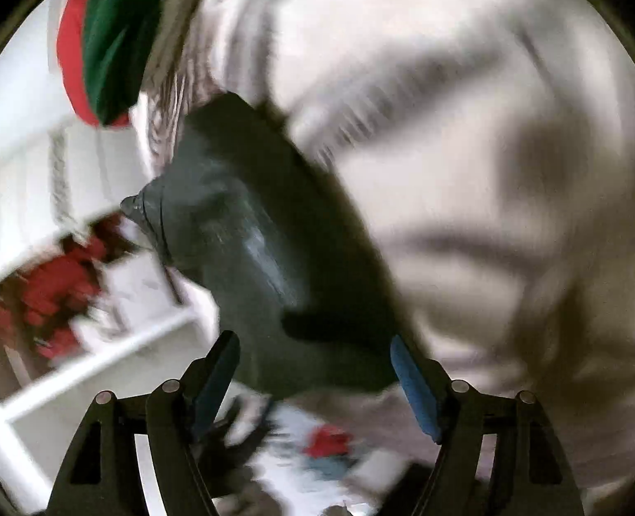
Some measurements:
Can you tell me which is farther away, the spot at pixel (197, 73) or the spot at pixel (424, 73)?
The spot at pixel (197, 73)
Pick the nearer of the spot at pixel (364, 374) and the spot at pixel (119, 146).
The spot at pixel (364, 374)
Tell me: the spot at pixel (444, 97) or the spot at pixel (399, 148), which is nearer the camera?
The spot at pixel (444, 97)
